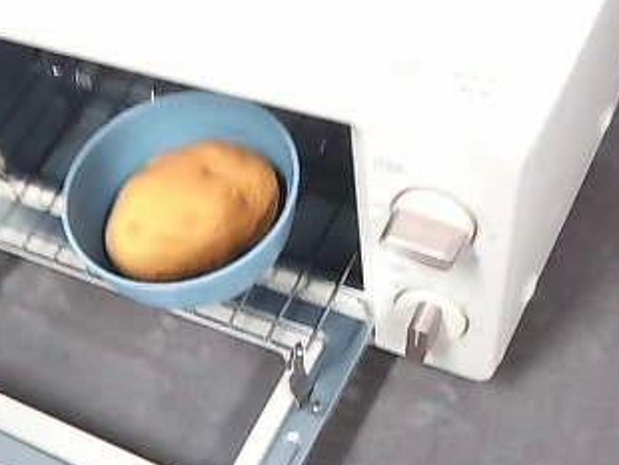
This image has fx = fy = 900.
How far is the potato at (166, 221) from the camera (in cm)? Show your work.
Physical size ≈ 9.3 cm
Opposite edges: (106, 252), (274, 168)
Size in pixels = √((274 - 106)² + (252 - 168)²) = 188 px
Depth = focal length · physical size / size in pixels = 900 · 9.3 / 188 = 44.5 cm
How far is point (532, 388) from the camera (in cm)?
49.5
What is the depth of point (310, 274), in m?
0.484
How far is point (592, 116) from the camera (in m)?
0.451
